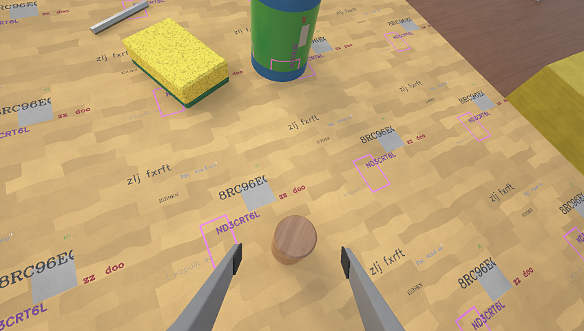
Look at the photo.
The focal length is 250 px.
Advance the TCP 3.2 inches along its approach direction: would it remain short of the driver bit? Answer in JSON.

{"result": true}

Gripper tips nearest to the cylinder or the bottle? Answer in JSON.

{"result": "cylinder"}

Would the gripper still be short of the sponge after advancing 3 inches in the direction it points? Answer in JSON.

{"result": true}

